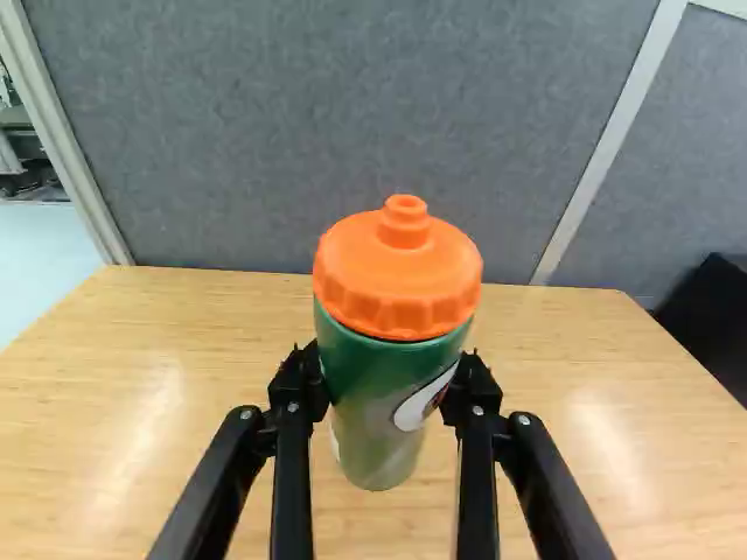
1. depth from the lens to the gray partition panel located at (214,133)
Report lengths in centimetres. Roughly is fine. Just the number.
42
